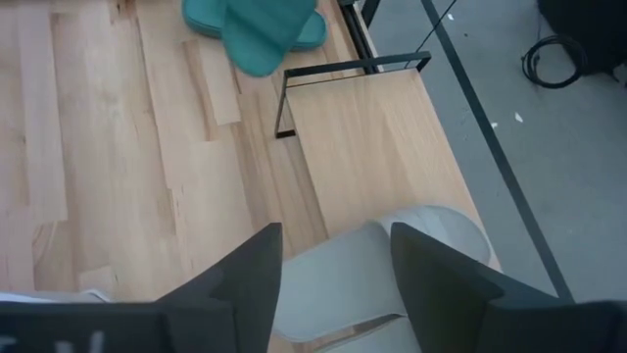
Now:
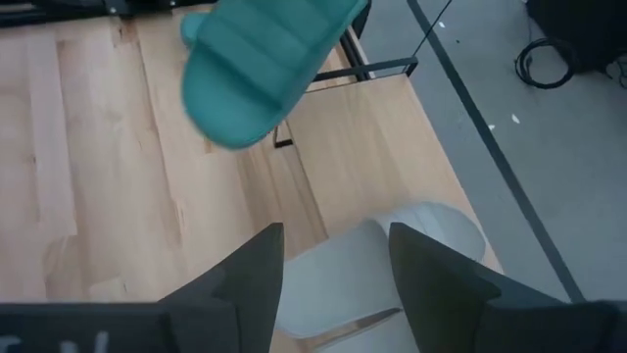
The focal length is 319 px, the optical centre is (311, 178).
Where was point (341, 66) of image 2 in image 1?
[349, 57]
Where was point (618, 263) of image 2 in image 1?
[610, 266]
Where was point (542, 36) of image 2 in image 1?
[551, 34]
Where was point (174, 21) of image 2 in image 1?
[176, 0]
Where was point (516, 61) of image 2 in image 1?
[524, 58]
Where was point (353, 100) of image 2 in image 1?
[360, 93]
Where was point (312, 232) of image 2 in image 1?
[310, 228]
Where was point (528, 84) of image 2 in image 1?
[534, 83]
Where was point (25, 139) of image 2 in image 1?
[15, 117]
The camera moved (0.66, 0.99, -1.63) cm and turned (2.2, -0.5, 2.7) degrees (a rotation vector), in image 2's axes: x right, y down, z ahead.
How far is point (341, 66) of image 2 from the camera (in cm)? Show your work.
In image 1: (349, 57)
Lens distortion: small
With the camera's turn undone = (349, 57) rotated by (-2.2, 0.5, -2.7) degrees = (346, 69)
Shift in x = 346 - 341 = 5 px, too small to triangulate
Depth: about 64.0 cm
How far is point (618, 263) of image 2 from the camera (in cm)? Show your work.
In image 1: (610, 266)
Lens distortion: small
With the camera's turn undone = (610, 266) rotated by (-2.2, 0.5, -2.7) degrees = (623, 266)
Shift in x = 623 - 618 = 5 px, too small to triangulate
Depth: about 146.7 cm
